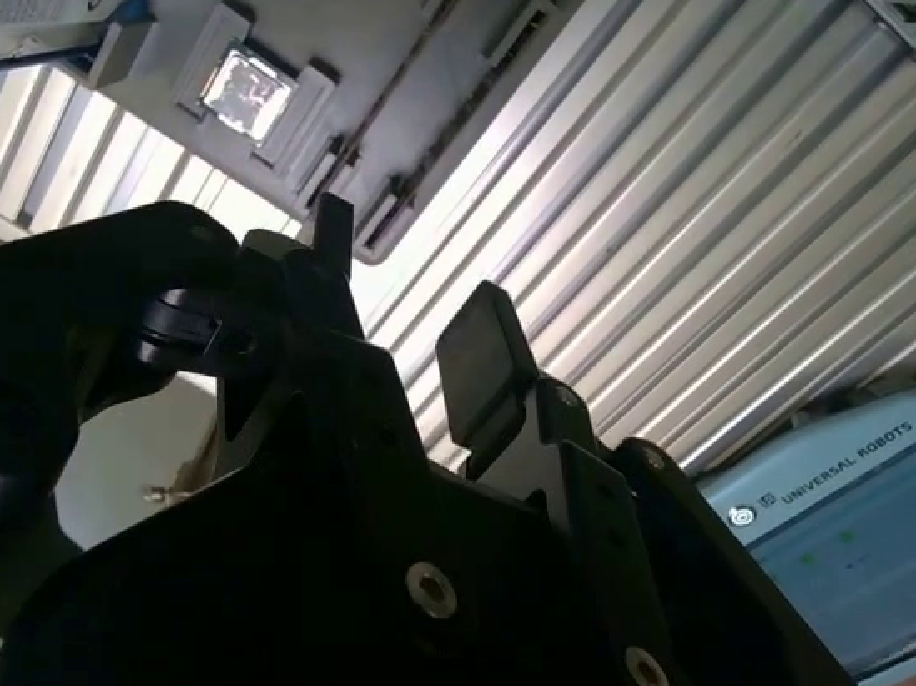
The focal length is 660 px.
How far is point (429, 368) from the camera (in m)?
0.399
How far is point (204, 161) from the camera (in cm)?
33.9
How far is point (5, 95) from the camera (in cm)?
33.6
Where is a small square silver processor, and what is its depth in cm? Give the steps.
Location: (246, 92)
Edge pixels: (216, 73), (279, 116)
Apparent size = √((279 − 216)² + (116 − 73)²) = 76 px
True size ≈ 3.5 cm
Distance = focal length × true size / apparent size = 660 × 3.5 / 76 = 30.4 cm
